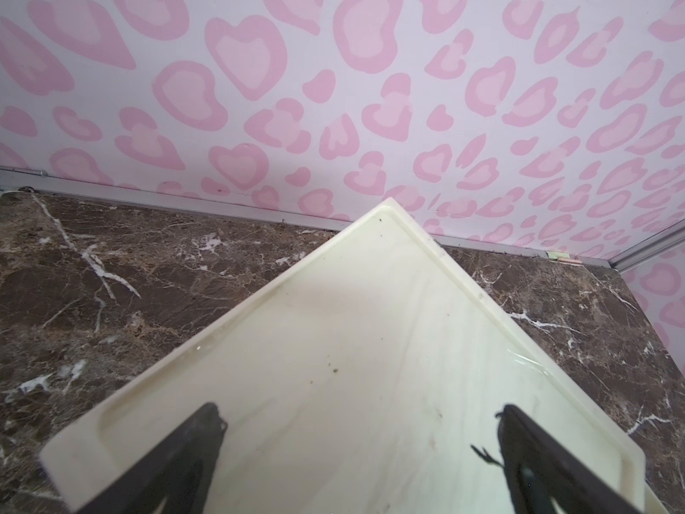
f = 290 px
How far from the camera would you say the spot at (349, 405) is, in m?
0.116 m

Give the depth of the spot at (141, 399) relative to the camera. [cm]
9.8 cm

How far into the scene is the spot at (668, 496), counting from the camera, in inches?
15.6 in

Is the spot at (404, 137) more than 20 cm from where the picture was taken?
yes

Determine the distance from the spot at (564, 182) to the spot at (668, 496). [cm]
46.7 cm

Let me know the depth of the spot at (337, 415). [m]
0.113 m

